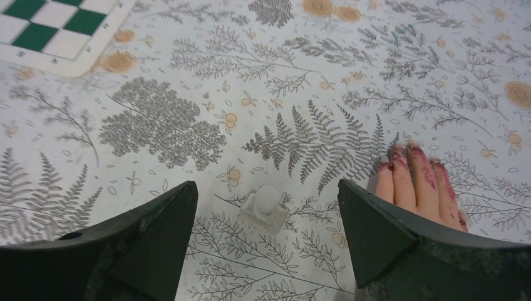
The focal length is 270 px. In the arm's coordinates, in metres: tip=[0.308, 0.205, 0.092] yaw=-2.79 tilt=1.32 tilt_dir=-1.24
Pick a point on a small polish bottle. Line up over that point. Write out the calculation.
Small polish bottle: pixel (270, 222)
Spot straight below the gripper: (262, 219)
Offset right in the picture ≈ 0.007 m
Offset up in the picture ≈ -0.002 m
Picture right, in the arm's axes = (cos(yaw), sin(yaw)) = (cos(-2.79), sin(-2.79)) = (-0.939, -0.344)
Picture up, in the arm's axes = (-sin(yaw), cos(yaw)) = (0.344, -0.939)
Move = offset right · picture right + offset up · picture up = 0.007 · (-0.939, -0.344) + (-0.002) · (0.344, -0.939) = (-0.007, -0.001) m
Target = tip + move = (0.308, 0.205) + (-0.007, -0.001) = (0.301, 0.204) m
Distance to move = √((-0.007)² + (-0.001)²) = 0.007 m
Lined up before moving (within 0.02 m)? 0.007 < 0.02, so yes
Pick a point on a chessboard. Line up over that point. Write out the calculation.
Chessboard: pixel (57, 32)
Spot straight below the gripper: (262, 219)
Offset right in the picture ≈ -0.230 m
Offset up in the picture ≈ 0.204 m
Picture right, in the arm's axes = (cos(yaw), sin(yaw)) = (cos(-2.79), sin(-2.79)) = (-0.939, -0.344)
Picture up, in the arm's axes = (-sin(yaw), cos(yaw)) = (0.344, -0.939)
Move = offset right · picture right + offset up · picture up = -0.230 · (-0.939, -0.344) + 0.204 · (0.344, -0.939) = (0.286, -0.112) m
Target = tip + move = (0.308, 0.205) + (0.286, -0.112) = (0.594, 0.093) m
Distance to move = √(0.286² + (-0.112)²) = 0.307 m
Lined up before moving (within 0.02 m)? 0.307 ≥ 0.02, so no
